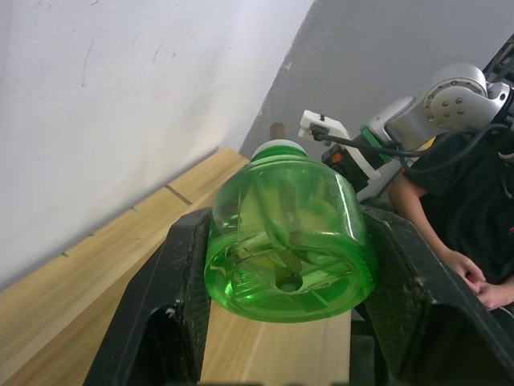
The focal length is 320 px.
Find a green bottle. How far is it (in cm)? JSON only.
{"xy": [291, 257], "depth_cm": 7.3}
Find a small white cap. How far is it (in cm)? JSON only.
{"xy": [277, 142], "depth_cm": 11.3}
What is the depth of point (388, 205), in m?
0.916
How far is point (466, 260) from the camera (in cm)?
76.6
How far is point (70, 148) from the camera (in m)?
0.227
